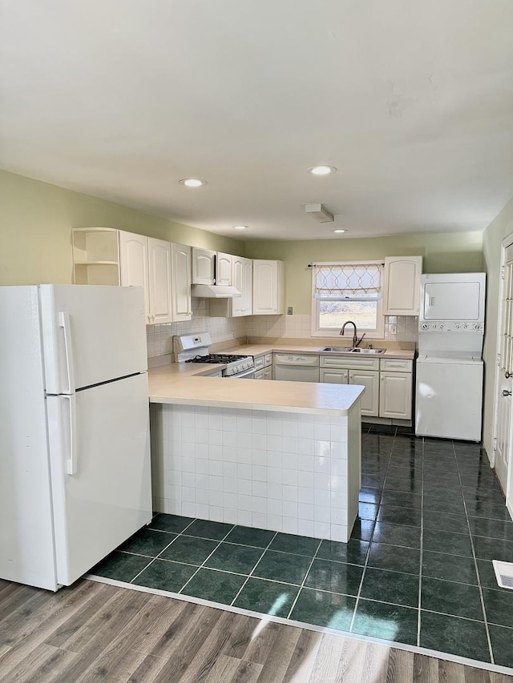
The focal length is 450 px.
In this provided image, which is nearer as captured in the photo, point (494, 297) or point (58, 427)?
point (58, 427)

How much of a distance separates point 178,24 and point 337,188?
2.11 m

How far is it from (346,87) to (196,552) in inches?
100

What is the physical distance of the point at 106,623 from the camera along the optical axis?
213cm

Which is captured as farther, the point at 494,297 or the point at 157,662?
the point at 494,297

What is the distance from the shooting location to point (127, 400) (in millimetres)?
2752

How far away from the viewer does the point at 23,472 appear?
238 centimetres

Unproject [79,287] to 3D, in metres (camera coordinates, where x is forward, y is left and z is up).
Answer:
(2.36, 0.92, 0.28)

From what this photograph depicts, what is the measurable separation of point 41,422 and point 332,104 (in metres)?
2.02

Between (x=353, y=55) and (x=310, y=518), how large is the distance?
250 cm

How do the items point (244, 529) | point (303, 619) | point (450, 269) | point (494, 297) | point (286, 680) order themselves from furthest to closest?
1. point (450, 269)
2. point (494, 297)
3. point (244, 529)
4. point (303, 619)
5. point (286, 680)

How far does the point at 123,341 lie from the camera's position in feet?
8.84

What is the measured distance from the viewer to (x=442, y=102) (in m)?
1.83

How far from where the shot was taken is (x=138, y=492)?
9.49ft

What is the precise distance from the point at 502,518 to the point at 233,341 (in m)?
3.83

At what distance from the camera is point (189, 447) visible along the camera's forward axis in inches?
124

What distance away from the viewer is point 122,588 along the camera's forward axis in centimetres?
239

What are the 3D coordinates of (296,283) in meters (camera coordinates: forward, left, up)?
(6.34, -0.55, 0.82)

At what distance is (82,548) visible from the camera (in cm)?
244

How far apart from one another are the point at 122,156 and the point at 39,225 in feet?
2.86

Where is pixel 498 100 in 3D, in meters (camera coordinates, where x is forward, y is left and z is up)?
(1.82, -0.97, 0.97)

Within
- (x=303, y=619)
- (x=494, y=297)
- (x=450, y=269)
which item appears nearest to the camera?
(x=303, y=619)

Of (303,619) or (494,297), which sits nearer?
(303,619)
